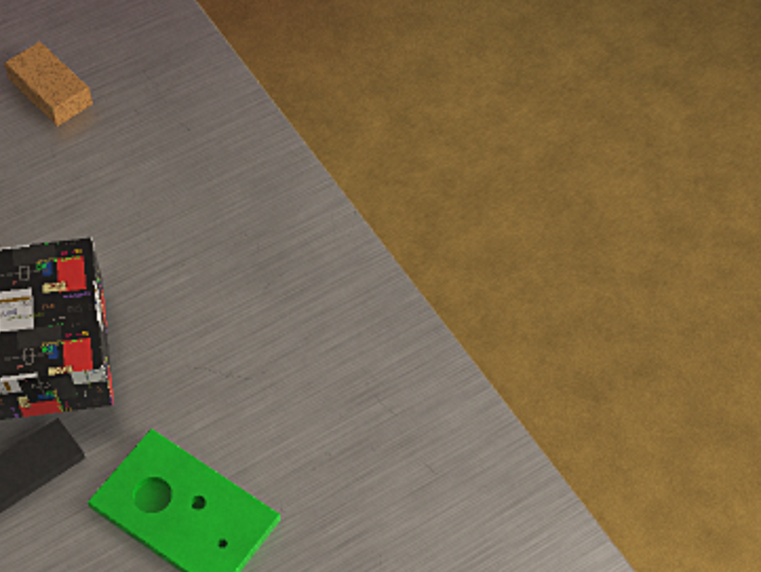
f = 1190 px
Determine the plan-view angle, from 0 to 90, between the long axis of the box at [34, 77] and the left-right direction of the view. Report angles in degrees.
46
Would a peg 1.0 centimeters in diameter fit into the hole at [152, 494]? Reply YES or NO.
YES
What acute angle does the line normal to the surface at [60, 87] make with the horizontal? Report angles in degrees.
90
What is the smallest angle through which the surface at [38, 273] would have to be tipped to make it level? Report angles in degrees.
0
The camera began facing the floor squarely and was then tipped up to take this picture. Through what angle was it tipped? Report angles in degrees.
34
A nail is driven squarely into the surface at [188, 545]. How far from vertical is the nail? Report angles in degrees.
0
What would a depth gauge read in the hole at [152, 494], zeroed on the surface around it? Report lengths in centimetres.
0.7
